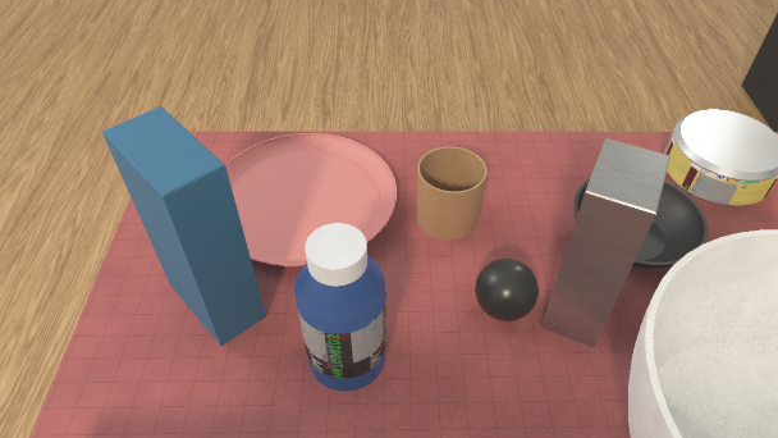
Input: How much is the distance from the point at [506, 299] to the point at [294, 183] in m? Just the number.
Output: 0.198
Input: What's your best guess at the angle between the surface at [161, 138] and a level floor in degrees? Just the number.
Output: 0
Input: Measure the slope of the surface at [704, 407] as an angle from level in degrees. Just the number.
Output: 0
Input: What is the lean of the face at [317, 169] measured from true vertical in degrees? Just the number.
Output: 90
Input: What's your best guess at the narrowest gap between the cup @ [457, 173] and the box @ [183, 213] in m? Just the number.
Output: 0.127
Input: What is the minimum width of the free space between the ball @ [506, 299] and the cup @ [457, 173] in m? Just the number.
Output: 0.044
